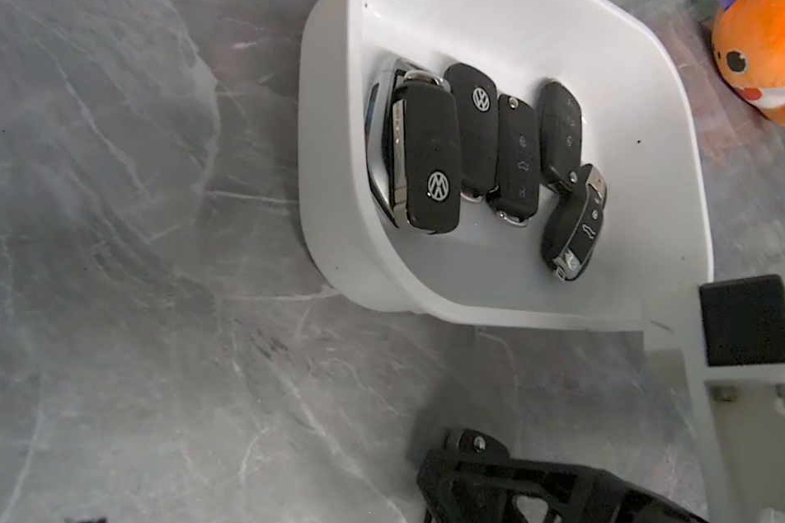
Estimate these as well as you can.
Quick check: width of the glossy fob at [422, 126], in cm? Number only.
3.4
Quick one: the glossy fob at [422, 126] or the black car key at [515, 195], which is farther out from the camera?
black car key
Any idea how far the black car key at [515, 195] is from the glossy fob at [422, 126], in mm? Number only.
71
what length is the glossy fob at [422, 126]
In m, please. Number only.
0.072
